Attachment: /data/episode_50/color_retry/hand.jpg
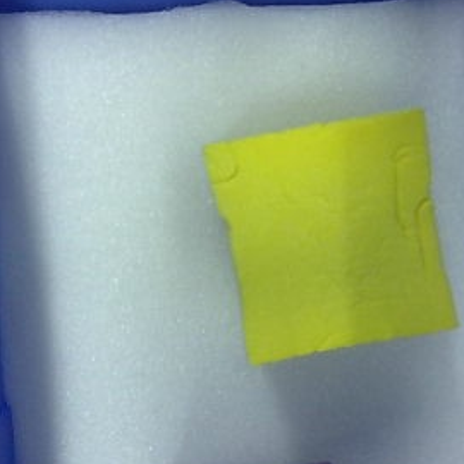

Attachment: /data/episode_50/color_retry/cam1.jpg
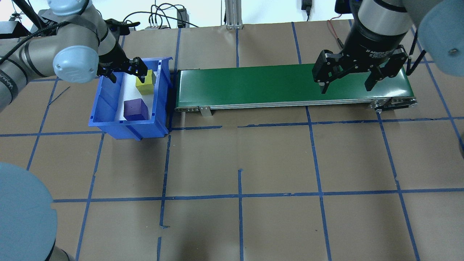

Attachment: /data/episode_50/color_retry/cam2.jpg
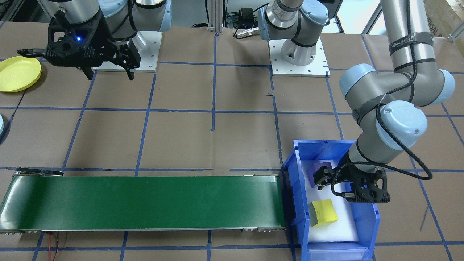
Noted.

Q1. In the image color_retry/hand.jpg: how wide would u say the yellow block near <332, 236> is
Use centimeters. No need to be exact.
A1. Looks like 5 cm.

